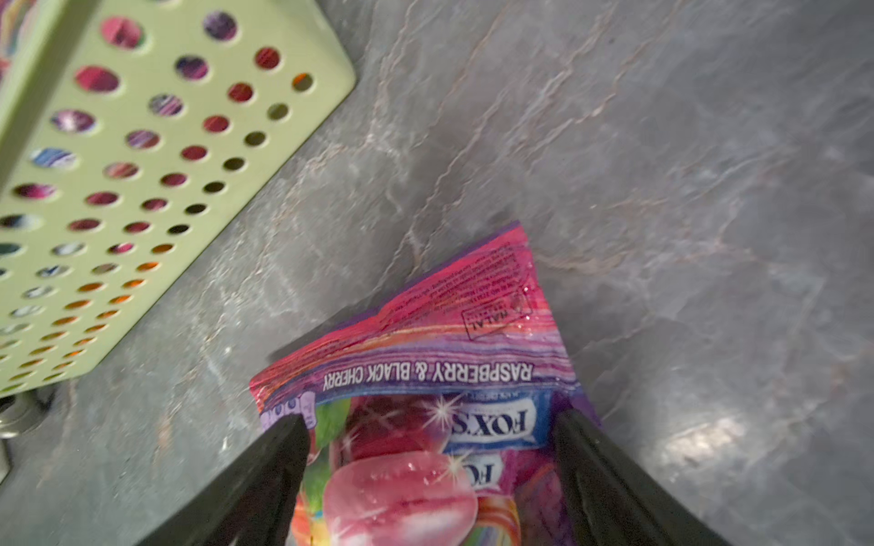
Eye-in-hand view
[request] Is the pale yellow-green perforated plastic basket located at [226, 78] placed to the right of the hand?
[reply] Nope.
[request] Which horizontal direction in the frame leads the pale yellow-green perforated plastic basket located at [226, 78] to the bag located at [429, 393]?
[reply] Right.
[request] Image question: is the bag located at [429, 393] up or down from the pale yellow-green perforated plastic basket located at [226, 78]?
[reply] Down.
